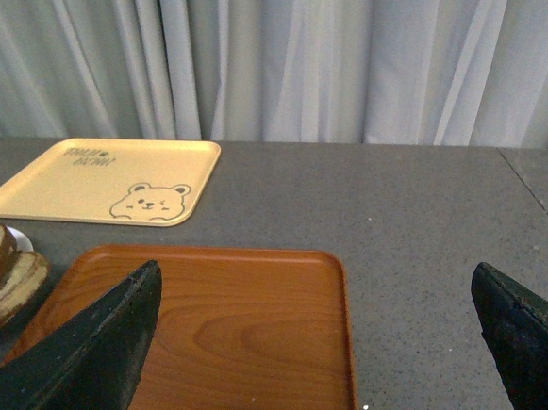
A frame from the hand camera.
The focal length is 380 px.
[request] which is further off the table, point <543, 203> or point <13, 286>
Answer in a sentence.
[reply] Point <13, 286> is higher.
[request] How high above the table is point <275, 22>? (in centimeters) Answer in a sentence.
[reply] It's 21 centimetres up.
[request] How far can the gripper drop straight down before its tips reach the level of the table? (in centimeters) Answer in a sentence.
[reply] I'd estimate 24 centimetres.
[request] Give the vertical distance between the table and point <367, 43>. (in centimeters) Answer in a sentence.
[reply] It's 18 centimetres up.
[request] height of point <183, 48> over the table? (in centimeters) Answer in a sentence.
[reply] Its height is 17 centimetres.
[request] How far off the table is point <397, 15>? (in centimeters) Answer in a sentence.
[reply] It's 22 centimetres up.
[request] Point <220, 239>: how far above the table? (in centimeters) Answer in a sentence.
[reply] Its height is 0 centimetres.
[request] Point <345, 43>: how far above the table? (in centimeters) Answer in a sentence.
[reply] It's 18 centimetres up.
